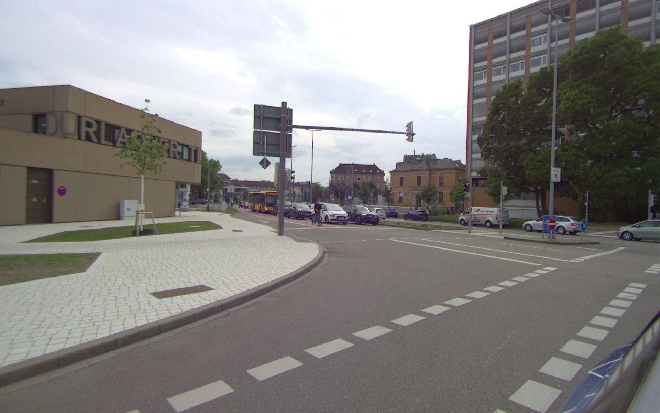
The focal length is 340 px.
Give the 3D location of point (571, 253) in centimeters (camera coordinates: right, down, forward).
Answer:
(856, 169, 1189)

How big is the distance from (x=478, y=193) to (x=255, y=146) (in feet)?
165

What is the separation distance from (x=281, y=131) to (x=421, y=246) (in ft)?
27.0

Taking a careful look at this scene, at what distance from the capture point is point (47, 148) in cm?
1812

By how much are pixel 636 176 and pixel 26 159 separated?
50350mm

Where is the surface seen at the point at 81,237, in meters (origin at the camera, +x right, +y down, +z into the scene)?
(-9.88, 1.37, 13.81)

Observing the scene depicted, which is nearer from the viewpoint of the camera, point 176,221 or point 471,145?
point 176,221

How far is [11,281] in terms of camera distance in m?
6.33

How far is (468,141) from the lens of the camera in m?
70.7

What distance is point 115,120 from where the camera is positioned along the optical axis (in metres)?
22.3

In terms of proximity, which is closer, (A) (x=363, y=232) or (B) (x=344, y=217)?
(A) (x=363, y=232)

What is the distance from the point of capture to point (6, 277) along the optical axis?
21.9 ft

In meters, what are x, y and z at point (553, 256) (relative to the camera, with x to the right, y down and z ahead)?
(7.14, 1.64, 10.67)

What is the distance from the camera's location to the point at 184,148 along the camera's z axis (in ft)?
97.8

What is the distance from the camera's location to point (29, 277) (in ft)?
21.6

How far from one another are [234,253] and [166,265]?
2.09 metres

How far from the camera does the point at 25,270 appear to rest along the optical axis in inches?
292

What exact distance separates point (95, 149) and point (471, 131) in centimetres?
6715

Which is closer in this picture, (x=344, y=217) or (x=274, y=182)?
(x=274, y=182)

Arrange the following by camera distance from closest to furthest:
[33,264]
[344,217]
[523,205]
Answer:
[33,264]
[344,217]
[523,205]

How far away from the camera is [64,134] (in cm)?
1924

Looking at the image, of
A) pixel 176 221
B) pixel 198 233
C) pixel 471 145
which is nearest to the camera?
pixel 198 233

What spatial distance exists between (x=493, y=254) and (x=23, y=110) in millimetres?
25609
